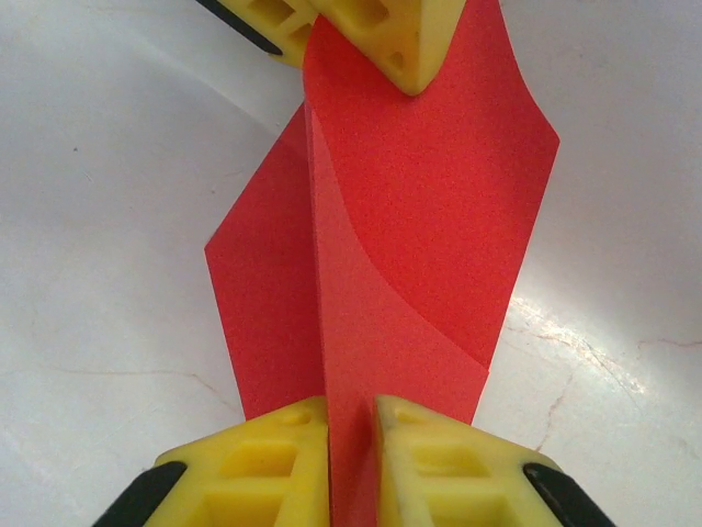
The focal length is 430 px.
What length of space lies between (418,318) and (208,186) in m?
0.087

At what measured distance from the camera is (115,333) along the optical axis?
0.132m

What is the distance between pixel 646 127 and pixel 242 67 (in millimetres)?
167

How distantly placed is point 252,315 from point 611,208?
0.442 ft

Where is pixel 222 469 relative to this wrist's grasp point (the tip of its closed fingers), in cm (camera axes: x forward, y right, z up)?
(-2.8, -2.1, 0.2)

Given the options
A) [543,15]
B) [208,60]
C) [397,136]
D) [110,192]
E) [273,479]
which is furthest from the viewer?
[543,15]

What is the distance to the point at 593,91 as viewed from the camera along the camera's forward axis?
18.0cm

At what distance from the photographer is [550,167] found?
0.534 ft

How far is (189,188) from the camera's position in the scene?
6.02 inches

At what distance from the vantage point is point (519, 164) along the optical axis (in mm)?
151

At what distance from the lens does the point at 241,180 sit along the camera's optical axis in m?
0.155

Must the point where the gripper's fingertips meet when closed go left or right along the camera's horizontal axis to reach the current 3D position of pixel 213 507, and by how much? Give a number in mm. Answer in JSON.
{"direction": "left", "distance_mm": 20}

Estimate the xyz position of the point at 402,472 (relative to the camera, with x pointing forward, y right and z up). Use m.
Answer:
(0.062, 0.008, -0.030)

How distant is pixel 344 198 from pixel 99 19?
14.7cm

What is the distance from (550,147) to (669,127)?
5.6 centimetres

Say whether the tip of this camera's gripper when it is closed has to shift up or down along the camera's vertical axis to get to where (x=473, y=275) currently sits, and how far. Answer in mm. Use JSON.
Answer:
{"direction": "up", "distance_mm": 30}

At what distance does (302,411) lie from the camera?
0.082m

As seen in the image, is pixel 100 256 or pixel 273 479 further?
pixel 100 256

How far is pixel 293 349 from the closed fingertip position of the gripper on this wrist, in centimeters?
3.9

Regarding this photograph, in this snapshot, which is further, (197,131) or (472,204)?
(197,131)

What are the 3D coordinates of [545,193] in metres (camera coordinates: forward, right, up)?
(0.159, 0.073, 0.026)

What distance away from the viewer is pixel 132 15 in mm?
184

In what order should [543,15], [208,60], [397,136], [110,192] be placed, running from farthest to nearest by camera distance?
[543,15], [208,60], [110,192], [397,136]

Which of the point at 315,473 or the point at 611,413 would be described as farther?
the point at 611,413

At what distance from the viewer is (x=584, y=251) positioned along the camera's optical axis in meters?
0.151

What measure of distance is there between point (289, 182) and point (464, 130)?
0.201 ft

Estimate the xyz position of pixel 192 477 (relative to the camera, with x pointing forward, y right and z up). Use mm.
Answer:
(60, -22, -30)
